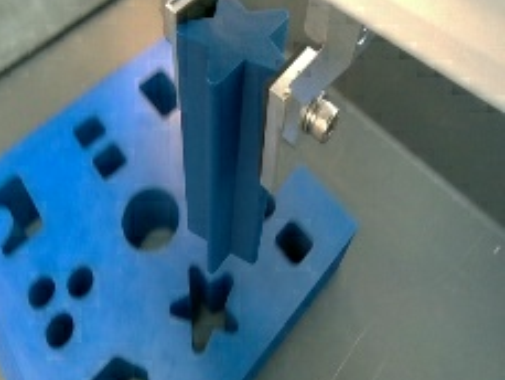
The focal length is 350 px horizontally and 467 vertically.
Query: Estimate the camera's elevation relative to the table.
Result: 10.6 inches
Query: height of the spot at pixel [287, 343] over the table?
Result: 0.0 inches
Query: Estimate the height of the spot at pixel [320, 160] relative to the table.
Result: 0.0 inches
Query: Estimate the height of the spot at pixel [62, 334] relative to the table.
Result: 1.4 inches
